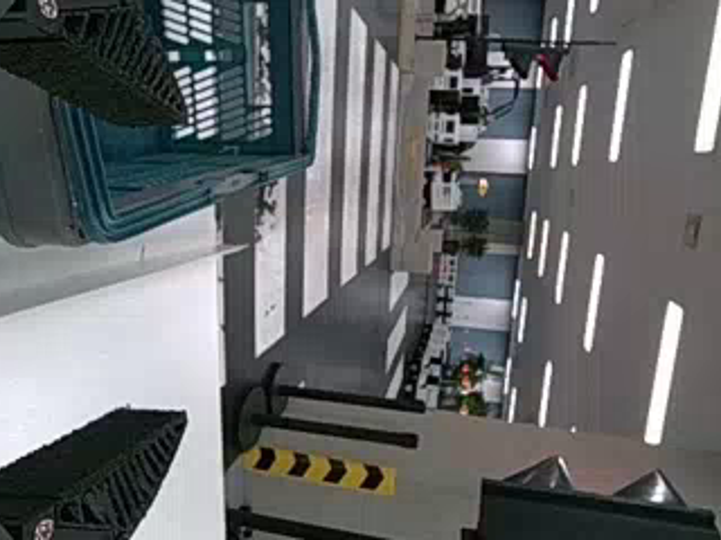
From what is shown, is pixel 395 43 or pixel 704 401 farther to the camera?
pixel 395 43

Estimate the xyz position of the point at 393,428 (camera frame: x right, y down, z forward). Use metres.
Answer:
(0.200, 0.964, 2.964)

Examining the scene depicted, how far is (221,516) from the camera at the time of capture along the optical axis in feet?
2.275

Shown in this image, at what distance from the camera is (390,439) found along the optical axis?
2.346 metres

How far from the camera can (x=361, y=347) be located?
5315 mm

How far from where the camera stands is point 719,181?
3273 mm

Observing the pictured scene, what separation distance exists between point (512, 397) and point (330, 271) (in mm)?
9053

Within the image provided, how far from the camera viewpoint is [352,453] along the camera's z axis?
102.43 inches

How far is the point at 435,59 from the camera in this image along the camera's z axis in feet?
20.465

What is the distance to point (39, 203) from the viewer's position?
0.202 metres

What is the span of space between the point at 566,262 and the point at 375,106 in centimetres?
468.8

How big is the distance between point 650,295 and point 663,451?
1977 mm

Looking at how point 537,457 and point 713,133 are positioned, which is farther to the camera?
point 713,133

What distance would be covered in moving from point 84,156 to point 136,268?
0.282 meters

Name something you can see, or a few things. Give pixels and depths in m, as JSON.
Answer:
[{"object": "crate", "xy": [21, 169], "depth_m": 0.199}]

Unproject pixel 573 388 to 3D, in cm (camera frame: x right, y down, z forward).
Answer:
(292.3, 162.5, 663.4)

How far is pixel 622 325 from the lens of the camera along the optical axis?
493.8cm

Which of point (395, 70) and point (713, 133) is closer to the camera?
point (713, 133)
